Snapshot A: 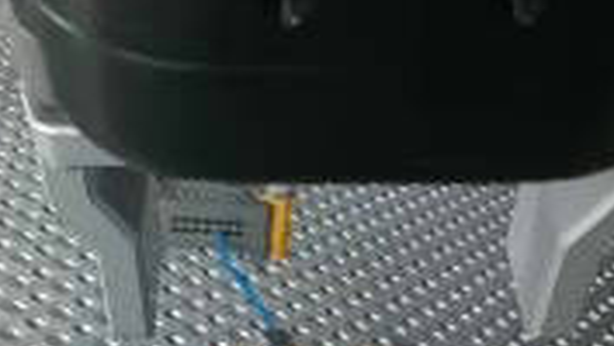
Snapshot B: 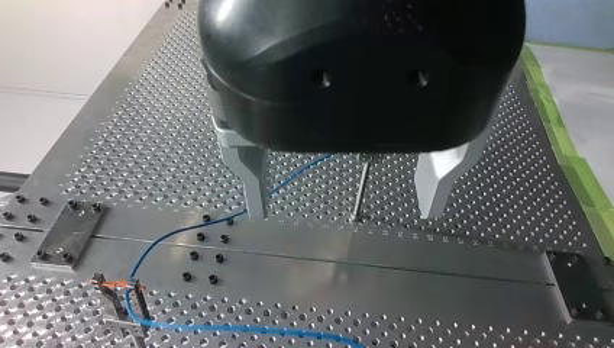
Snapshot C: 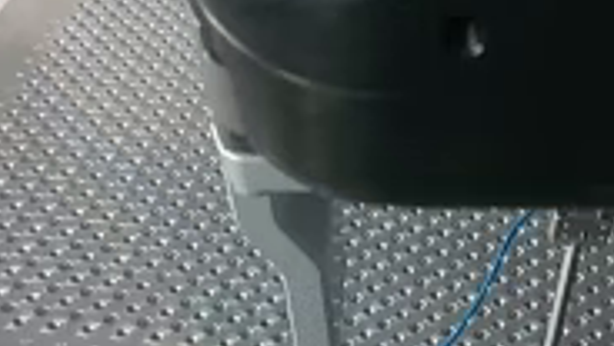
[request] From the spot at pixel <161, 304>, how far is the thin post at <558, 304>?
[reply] ~24.0 cm.
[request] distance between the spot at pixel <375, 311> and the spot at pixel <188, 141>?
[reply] ~21.6 cm.
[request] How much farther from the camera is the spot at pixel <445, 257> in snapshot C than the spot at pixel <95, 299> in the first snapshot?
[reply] 18.9 cm.
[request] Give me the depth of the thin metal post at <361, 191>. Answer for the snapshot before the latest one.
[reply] ~56.2 cm.
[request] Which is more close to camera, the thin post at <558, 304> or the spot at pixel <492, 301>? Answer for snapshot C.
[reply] The thin post at <558, 304>.
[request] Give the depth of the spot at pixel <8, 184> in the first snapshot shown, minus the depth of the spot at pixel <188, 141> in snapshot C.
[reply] -21.5 cm.
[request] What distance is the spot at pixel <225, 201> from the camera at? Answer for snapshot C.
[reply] ~70.3 cm.
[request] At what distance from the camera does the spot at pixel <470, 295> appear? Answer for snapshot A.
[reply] ~55.6 cm.
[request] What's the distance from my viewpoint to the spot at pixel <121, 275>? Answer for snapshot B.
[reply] ~50.7 cm.
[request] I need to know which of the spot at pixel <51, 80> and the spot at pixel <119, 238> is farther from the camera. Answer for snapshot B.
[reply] The spot at pixel <51, 80>.
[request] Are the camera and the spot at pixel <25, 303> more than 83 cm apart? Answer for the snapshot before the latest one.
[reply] No.
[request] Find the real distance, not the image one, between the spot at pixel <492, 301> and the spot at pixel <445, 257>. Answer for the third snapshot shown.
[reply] ~4.8 cm.
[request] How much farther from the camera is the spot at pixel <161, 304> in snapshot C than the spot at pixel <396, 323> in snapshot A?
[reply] 11.3 cm.
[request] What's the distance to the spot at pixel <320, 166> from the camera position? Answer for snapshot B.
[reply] ~67.0 cm.
